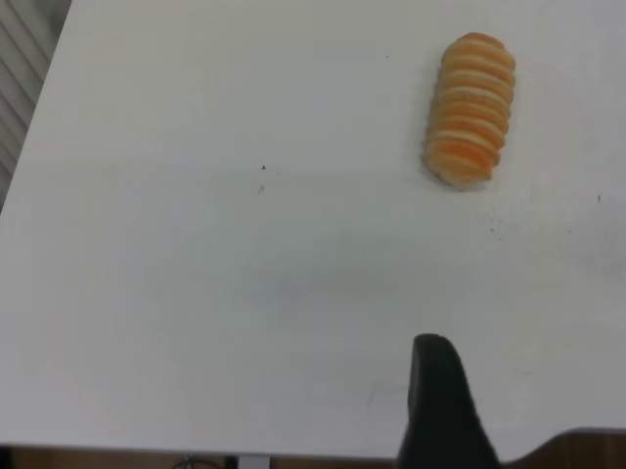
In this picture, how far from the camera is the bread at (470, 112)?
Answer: 0.456 metres
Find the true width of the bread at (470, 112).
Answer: 0.060 metres
